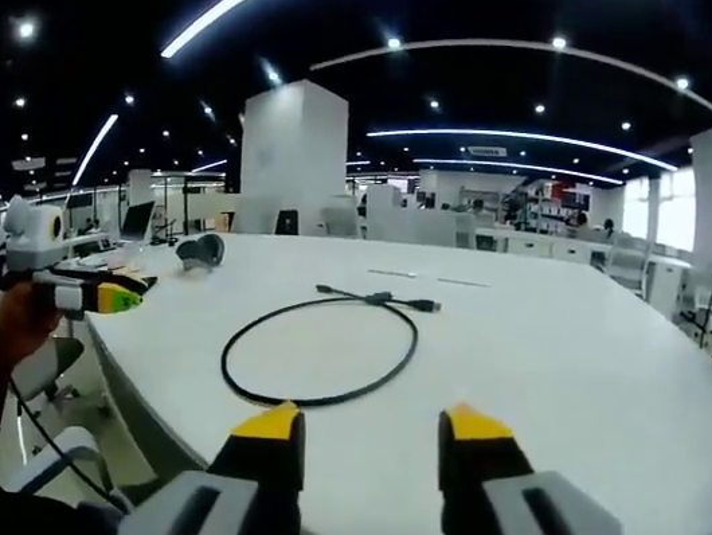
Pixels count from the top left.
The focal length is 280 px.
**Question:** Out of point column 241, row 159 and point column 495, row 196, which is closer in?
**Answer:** point column 241, row 159

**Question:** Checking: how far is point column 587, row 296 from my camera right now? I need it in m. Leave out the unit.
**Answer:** 0.49

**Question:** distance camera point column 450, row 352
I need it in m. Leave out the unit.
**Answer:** 0.30

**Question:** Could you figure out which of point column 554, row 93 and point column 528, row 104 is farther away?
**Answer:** point column 528, row 104

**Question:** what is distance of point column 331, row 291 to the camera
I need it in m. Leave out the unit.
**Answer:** 0.52

